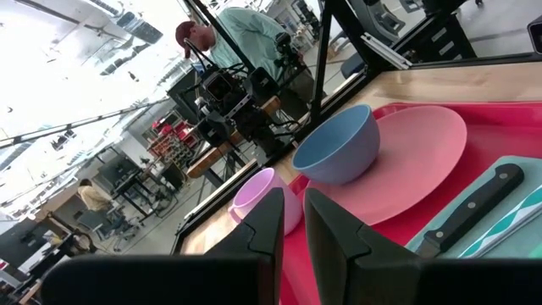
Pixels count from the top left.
From the camera's point of view, which is nearer: the spot at (81, 12) or the spot at (452, 166)?
a) the spot at (452, 166) b) the spot at (81, 12)
=> a) the spot at (452, 166)
What's the depth to the spot at (466, 230)?
a) 0.24 m b) 0.36 m
=> a) 0.24 m
Need depth of the spot at (141, 207) from the camera.
a) 4.62 m b) 2.38 m
=> a) 4.62 m
How far away from the viewer does the spot at (14, 290) sit?
a) 3.01 m b) 5.70 m
=> a) 3.01 m
